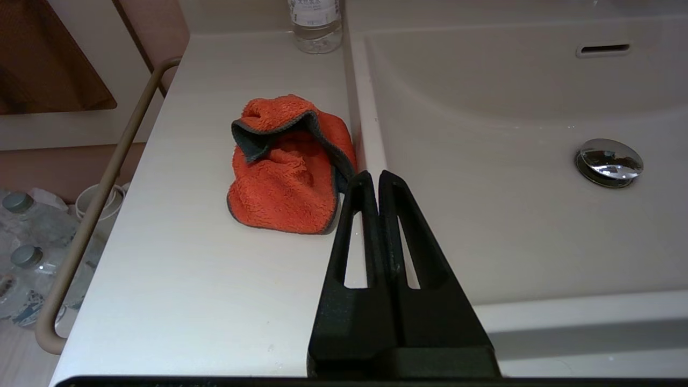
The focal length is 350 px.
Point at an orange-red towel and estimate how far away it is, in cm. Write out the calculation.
Pixel: (294, 157)
Edge pixels: (288, 232), (297, 96)
Size in pixels = sqrt((297 - 288)^2 + (232 - 96)^2) = 136 px
True size ≈ 11.1 cm
Distance = focal length * true size / size in pixels = 350 * 11.1 / 136 = 28.6 cm
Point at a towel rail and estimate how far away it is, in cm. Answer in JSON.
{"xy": [51, 342], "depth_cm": 26.6}
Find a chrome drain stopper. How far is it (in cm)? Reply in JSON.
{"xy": [608, 162], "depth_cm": 40.5}
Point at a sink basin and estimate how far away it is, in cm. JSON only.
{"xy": [486, 98], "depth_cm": 43.8}
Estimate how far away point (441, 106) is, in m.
0.441
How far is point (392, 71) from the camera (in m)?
0.414
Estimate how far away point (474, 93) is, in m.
0.434
